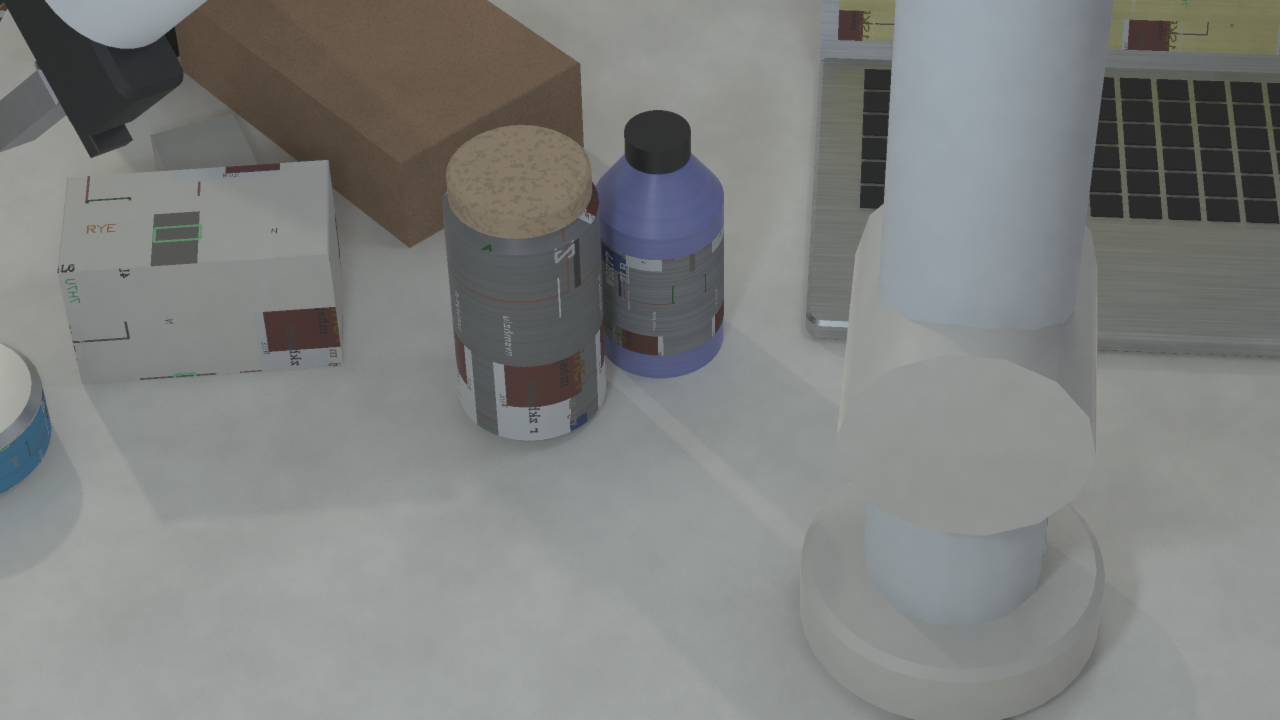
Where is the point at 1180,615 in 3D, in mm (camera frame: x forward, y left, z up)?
(1194, -234, -110)

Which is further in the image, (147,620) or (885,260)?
(147,620)

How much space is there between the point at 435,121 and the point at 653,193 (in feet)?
0.538

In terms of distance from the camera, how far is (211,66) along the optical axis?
57.13 inches

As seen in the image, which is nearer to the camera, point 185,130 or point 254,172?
point 254,172

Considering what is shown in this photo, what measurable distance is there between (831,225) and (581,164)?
0.203 metres

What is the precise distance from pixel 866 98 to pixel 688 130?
219 millimetres

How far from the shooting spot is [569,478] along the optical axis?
1.260 meters

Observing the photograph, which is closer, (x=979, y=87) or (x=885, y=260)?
(x=979, y=87)

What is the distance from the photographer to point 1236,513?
1237mm

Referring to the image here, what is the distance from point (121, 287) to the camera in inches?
50.00

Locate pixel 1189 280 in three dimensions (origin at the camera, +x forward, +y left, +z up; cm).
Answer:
(133.1, -26.5, 3.8)

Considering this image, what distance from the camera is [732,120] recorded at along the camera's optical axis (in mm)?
1445

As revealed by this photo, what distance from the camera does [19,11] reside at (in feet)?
3.254

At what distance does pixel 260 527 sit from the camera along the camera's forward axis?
1.242 metres

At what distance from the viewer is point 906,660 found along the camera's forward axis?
113.4 centimetres

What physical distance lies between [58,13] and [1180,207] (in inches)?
24.54

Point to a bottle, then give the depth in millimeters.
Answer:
(661,252), 1251 millimeters
